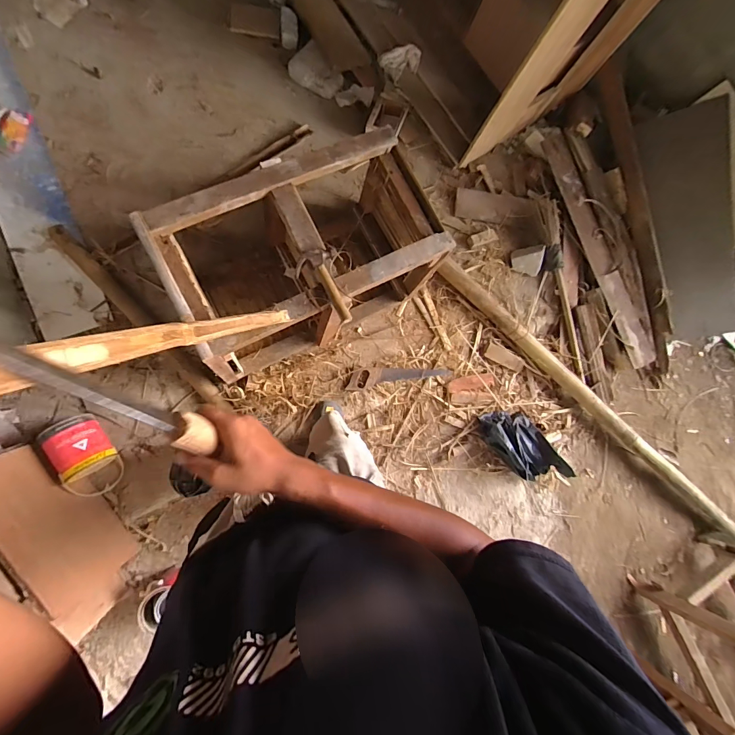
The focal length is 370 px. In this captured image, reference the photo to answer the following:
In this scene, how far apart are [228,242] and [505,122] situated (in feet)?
3.846

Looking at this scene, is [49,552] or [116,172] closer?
[49,552]

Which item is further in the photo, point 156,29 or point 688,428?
point 688,428

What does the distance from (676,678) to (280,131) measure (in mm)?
2797

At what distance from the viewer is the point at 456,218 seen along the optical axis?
159.1cm

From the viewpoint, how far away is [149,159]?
137.7 centimetres

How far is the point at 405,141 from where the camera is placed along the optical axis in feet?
5.320

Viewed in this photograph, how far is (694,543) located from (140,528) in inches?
90.57

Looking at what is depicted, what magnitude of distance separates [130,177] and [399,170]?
99.2cm

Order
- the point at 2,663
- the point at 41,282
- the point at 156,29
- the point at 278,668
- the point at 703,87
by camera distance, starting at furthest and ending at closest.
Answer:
the point at 703,87, the point at 156,29, the point at 41,282, the point at 2,663, the point at 278,668

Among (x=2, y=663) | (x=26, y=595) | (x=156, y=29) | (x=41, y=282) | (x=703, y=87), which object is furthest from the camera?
(x=703, y=87)

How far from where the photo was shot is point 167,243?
37.76 inches

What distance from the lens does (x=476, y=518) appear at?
4.986ft

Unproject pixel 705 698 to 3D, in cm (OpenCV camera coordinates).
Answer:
(145.0, 142.1, 160.9)

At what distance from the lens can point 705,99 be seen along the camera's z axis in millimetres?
1576

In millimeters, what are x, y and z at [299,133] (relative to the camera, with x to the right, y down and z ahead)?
(-272, -937, 1507)

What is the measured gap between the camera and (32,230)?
1.281 meters

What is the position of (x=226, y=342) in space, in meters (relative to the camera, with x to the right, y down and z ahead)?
(-0.342, -0.060, 0.907)

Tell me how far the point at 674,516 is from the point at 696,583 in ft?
0.963

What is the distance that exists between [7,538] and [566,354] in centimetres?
197.9

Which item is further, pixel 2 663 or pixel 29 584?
pixel 29 584

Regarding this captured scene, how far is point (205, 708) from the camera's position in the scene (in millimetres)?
209

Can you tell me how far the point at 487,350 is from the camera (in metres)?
1.567
